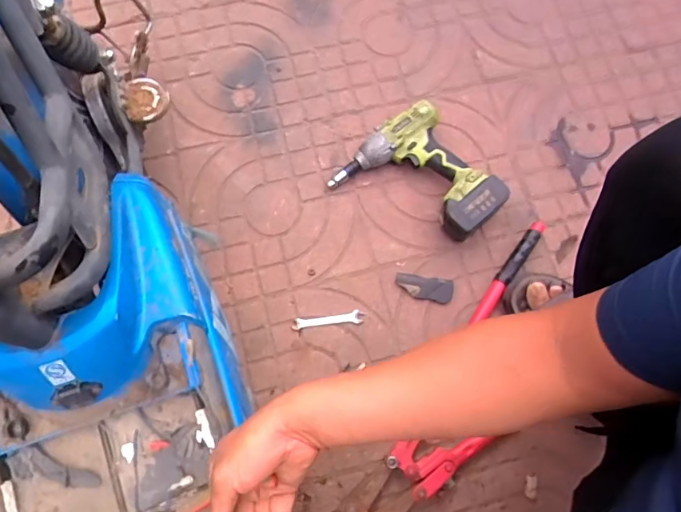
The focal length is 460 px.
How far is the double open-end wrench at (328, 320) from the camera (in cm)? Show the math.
Opposite edges: (292, 326), (363, 316)
Real size across the line of sight ≈ 11.9 cm
Size in the image = √((363 - 292)² + (326 - 316)²) = 72 px
Distance = focal length × real size / size in the image = 460 × 11.9 / 72 = 76.0 cm
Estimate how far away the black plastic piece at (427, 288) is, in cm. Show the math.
Opposite edges: (395, 283), (453, 292)
Real size across the line of sight ≈ 9.9 cm
Size in the image = √((453 - 395)² + (292 - 283)²) = 59 px
Distance = focal length × real size / size in the image = 460 × 9.9 / 59 = 77.2 cm
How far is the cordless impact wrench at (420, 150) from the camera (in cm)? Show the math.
Opposite edges: (370, 134), (465, 239)
Real size across the line of sight ≈ 24.3 cm
Size in the image = √((465 - 370)² + (239 - 134)²) = 142 px
Distance = focal length × real size / size in the image = 460 × 24.3 / 142 = 78.7 cm
